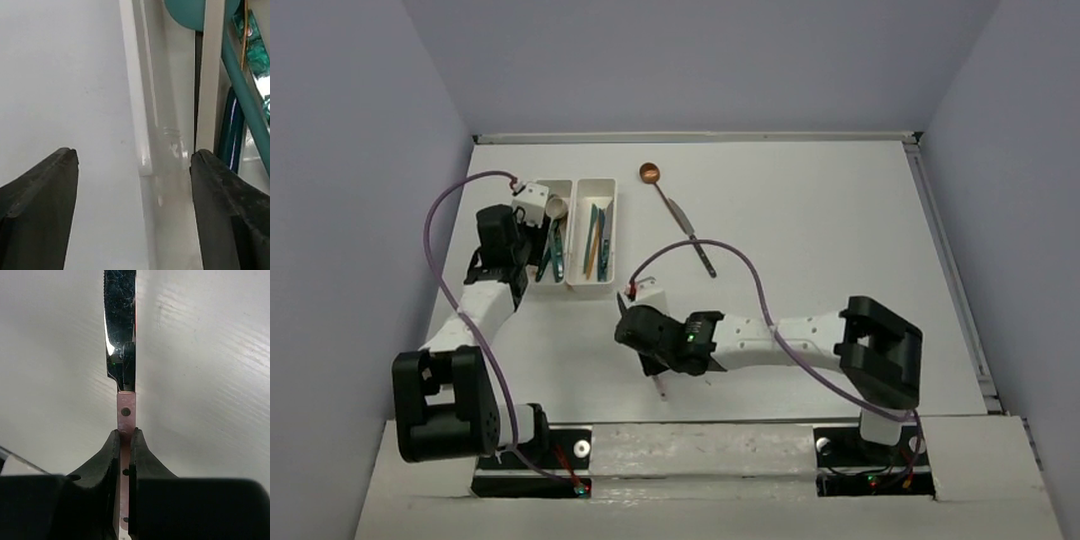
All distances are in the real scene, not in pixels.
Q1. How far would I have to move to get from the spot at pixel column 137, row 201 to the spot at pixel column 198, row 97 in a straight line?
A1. 77 mm

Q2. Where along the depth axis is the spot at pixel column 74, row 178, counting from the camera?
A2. 153 mm

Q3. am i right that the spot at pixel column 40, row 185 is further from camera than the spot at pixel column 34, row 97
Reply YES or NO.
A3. NO

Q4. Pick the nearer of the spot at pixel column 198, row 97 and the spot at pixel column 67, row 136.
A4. The spot at pixel column 198, row 97

